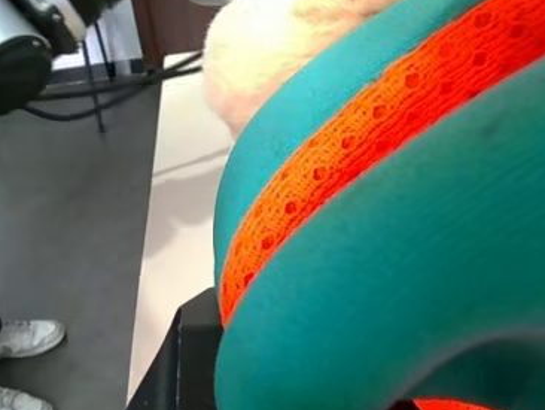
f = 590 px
- What's the camera's distance to the spot at pixel column 535, row 155?
(A) 0.051 meters
(B) 0.028 meters
(C) 0.015 meters
(D) 0.008 meters
- A
- For this image, determine the depth of the spot at pixel column 362, row 103.
(A) 0.114 meters
(B) 0.055 meters
(C) 0.027 meters
- B
- Please estimate how far the spot at pixel column 535, row 155 lies from the spot at pixel column 347, row 212.
- 0.016 meters
